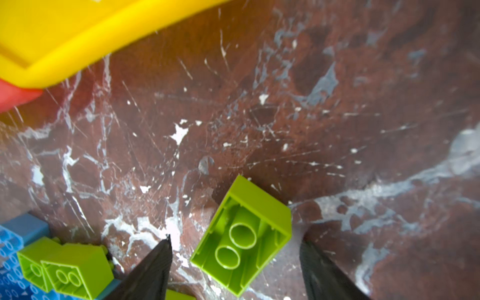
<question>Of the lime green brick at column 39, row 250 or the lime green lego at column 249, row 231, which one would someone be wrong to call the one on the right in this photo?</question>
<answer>the lime green brick</answer>
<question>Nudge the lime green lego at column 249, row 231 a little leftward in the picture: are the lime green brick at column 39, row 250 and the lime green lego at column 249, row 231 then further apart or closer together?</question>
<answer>closer together</answer>
